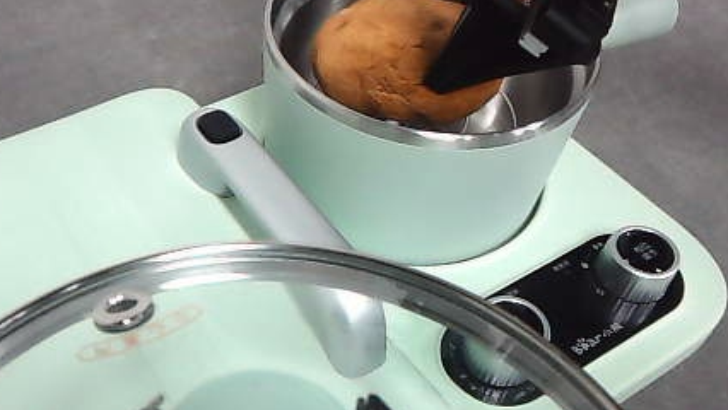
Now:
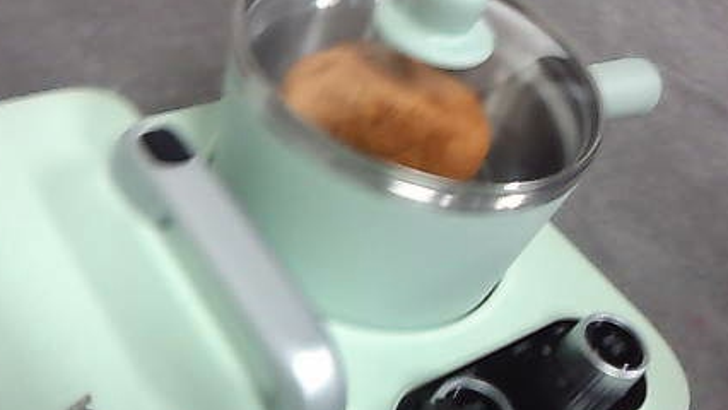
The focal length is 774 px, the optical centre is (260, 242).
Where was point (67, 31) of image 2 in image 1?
[134, 38]
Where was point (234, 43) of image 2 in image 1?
[268, 33]
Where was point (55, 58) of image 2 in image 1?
[127, 64]
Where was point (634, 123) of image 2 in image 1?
[680, 42]
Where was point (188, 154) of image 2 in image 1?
[238, 133]
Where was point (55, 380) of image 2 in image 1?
[153, 329]
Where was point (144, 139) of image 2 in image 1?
[201, 126]
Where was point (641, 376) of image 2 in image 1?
[675, 278]
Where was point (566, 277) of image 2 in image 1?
[599, 196]
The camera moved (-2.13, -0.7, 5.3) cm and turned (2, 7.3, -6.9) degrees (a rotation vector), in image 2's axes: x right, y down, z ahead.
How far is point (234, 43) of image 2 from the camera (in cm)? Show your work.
Same point in image 1: (268, 33)
Lens distortion: small
With the camera's turn undone = (268, 33) rotated by (-2, -7.3, 6.9) degrees = (193, 57)
Disparity in x = 193 - 234 = -41 px
Pixels from centre = 193 - 260 = -67 px
Depth = (focal length * move right - pixels from centre * move ahead) / disparity = (774 * (-2.13) - (-67) * 5.3) / (-41) = (-1648.62 - (-355.1)) / (-41) = -1293.52 / (-41) = 31.5 cm
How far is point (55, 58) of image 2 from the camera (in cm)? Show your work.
Same point in image 1: (127, 64)
Lens distortion: small
With the camera's turn undone = (127, 64) rotated by (-2, -7.3, 6.9) degrees = (46, 67)
Disparity in x = 46 - 55 = -9 px, too small to triangulate
Depth ~ 50.2 cm
